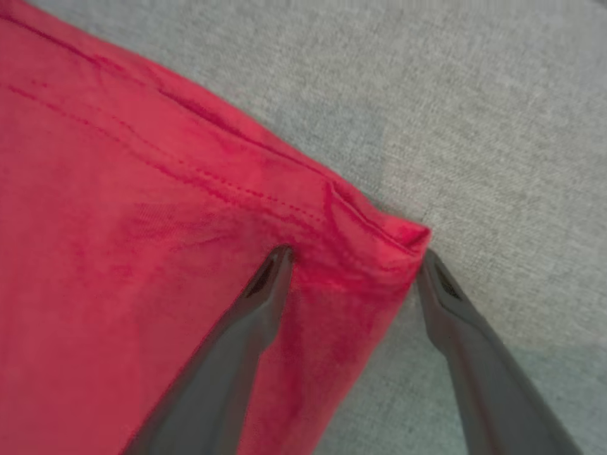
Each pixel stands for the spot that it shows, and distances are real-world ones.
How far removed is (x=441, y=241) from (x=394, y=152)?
0.116 ft

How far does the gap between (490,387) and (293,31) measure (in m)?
0.122

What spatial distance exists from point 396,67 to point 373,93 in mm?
12

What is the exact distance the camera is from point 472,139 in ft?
0.331

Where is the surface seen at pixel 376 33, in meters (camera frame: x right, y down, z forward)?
(0.025, -0.067, 0.105)

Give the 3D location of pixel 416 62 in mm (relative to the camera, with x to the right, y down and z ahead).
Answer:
(39, -57, 103)

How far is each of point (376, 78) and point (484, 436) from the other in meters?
0.105

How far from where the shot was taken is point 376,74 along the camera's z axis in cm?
10.5

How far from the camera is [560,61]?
0.093m

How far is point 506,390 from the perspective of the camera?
0.056m

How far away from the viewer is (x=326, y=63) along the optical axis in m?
0.107

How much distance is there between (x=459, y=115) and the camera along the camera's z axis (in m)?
0.101

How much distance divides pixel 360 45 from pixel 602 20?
84mm

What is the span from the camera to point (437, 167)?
0.103 meters

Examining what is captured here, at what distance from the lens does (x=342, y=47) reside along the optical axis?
0.106 meters

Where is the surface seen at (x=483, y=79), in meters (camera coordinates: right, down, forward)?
(0.061, -0.051, 0.099)

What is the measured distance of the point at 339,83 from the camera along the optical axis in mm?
107

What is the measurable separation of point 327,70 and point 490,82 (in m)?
0.056
